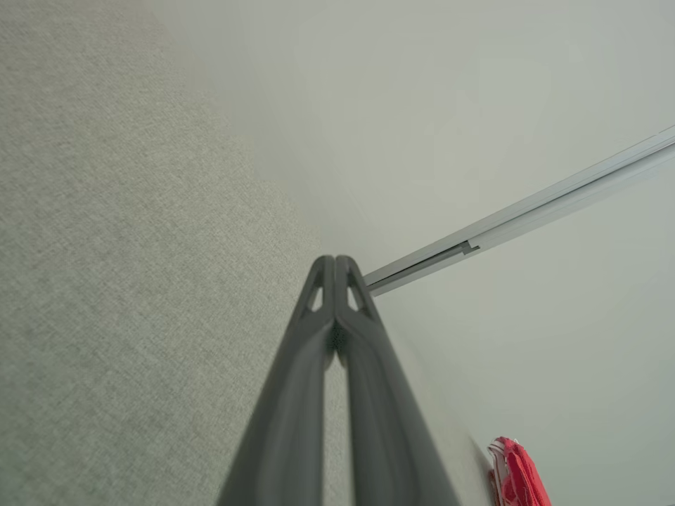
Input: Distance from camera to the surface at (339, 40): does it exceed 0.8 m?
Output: No.
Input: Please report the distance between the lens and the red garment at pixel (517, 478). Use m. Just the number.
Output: 0.521
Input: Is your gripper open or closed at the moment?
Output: My gripper is closed, with its fingertips together or very nearly so.
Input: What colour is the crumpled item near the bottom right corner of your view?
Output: Mostly red
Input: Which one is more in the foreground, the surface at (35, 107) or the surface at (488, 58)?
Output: surface at (35, 107)
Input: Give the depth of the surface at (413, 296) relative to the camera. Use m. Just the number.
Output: 0.819
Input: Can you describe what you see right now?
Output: I see my gripper's fingers in front of a light grey woven-textured surface and a pale wall with a metal-looking rail running across it, with a crumpled item partly in view at the lower right.
